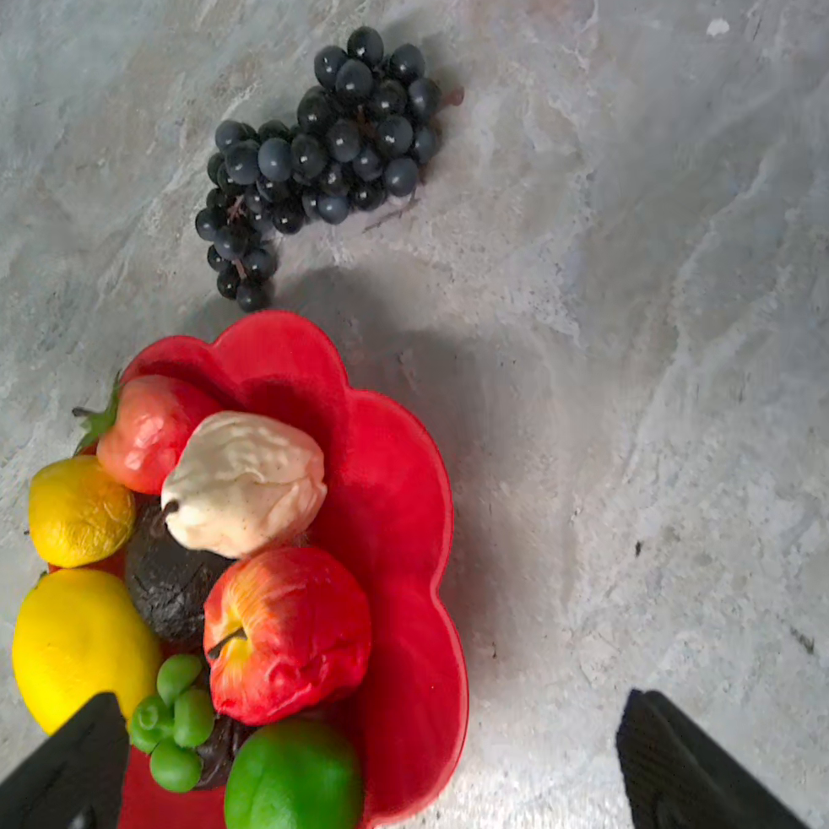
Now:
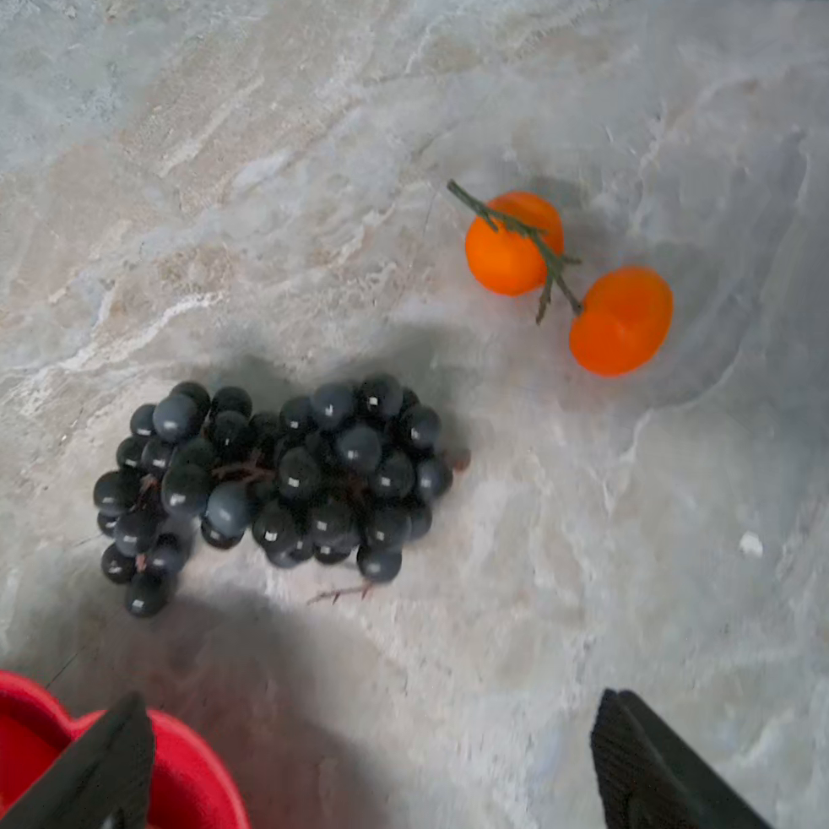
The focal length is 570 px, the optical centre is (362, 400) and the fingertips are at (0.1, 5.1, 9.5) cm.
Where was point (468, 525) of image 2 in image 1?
[473, 140]
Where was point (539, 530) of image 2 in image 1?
[530, 114]
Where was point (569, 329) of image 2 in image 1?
out of view
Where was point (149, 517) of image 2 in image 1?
[238, 236]
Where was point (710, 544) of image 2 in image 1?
[680, 46]
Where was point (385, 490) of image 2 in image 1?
[385, 111]
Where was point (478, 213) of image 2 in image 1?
out of view
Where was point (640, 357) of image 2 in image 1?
out of view
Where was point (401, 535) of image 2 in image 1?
[407, 137]
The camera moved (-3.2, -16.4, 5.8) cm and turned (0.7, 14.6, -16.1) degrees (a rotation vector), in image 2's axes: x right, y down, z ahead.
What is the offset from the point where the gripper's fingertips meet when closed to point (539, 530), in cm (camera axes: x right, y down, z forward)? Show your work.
Match in image 1: (530, 114)
Lens distortion: small, but non-square pixels can throw off triangulation
Depth ≈ 24.4 cm
Right of the camera ≈ 7.6 cm
Down from the camera ≈ 5.2 cm
Offset = (right, down, depth) - fingertips = (7.6, 5.2, 24.4) - (0.1, 5.1, 9.5) = (7.5, 0.1, 14.9) cm
If I closed now, would that point be between the fingertips? no
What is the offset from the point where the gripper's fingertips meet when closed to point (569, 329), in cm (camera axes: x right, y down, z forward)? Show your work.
Match in image 1: out of view, so can't triangulate
Depth ≈ 26.2 cm
Right of the camera ≈ 9.5 cm
Down from the camera ≈ -3.0 cm
Offset = (right, down, depth) - fingertips = (9.5, -3.0, 26.2) - (0.1, 5.1, 9.5) = (9.4, -8.1, 16.7) cm
If I closed now, would that point be between the fingertips? no
